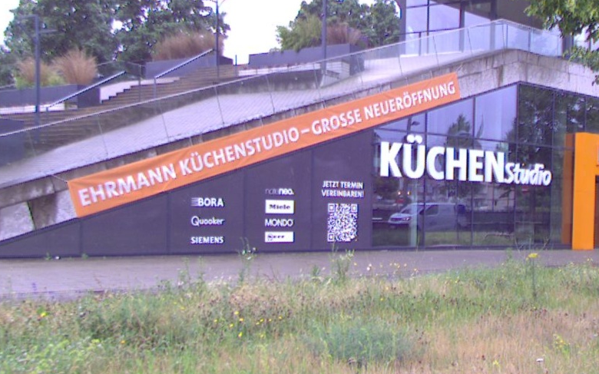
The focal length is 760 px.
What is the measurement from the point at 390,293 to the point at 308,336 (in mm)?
3262

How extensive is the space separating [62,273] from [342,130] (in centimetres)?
919

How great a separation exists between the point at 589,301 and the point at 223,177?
35.4 feet

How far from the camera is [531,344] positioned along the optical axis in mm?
6997

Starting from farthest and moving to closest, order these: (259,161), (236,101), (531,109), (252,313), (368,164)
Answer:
(531,109), (236,101), (368,164), (259,161), (252,313)

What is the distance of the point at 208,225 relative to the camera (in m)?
18.5

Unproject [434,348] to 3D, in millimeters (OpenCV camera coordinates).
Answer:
(1209, 1386, 6671)

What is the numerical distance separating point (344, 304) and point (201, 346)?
2544 millimetres

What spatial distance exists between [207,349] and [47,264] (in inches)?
375

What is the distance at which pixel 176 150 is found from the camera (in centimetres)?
1810

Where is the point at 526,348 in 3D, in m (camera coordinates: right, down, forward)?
(2.03, 1.39, 6.62)

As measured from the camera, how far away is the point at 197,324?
23.5 ft

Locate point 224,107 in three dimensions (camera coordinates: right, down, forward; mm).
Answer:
(-2056, -2094, 21627)

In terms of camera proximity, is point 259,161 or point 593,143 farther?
point 593,143

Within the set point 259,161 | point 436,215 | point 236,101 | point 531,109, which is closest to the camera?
point 259,161

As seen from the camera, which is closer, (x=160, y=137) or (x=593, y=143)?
(x=160, y=137)

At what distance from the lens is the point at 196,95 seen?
24.2m

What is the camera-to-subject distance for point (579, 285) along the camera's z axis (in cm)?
1087

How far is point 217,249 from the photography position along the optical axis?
1868cm

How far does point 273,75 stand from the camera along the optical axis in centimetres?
2391

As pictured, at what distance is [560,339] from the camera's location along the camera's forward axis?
7.28 m

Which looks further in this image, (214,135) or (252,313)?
(214,135)

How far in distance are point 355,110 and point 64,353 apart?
16.4 metres
